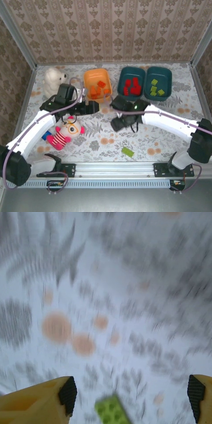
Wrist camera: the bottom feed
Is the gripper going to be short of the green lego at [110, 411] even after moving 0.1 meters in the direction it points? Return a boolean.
False
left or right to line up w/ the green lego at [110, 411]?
left
